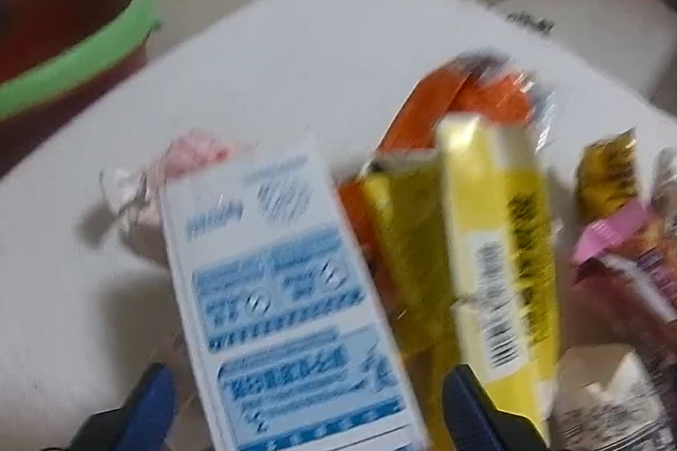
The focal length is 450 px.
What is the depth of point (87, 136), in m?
0.249
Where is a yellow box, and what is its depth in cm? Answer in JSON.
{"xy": [500, 278], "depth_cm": 12.9}
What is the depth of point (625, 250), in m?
0.179
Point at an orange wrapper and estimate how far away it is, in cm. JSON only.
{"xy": [463, 94], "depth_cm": 15.3}
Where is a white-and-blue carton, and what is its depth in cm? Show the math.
Pixel: (293, 352)
Edges: (193, 375), (385, 316)
Size in the image = sqrt((385 - 193)**2 + (375 - 316)**2) = 201 px
Real size ~ 4.9 cm
Depth = focal length * real size / size in the image = 450 * 4.9 / 201 = 11.0 cm
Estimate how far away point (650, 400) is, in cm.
13.5
